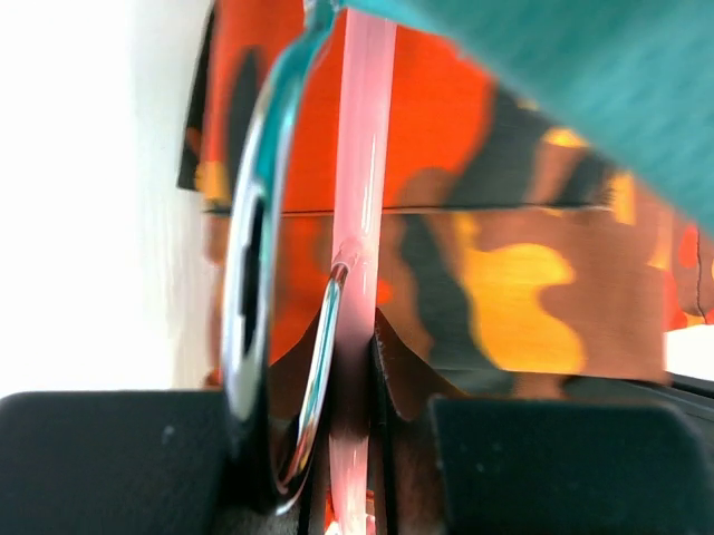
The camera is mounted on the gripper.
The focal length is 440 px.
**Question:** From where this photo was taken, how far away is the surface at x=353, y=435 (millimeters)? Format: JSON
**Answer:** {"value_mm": 117}

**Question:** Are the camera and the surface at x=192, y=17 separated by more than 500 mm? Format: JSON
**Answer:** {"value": false}

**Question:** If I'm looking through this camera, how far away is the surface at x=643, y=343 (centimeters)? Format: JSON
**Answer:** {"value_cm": 14.0}

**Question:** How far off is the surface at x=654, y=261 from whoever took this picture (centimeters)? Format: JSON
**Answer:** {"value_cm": 13.8}

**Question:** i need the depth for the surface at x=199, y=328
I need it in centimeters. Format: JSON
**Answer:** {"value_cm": 21.7}

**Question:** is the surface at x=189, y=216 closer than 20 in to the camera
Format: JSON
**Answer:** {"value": true}

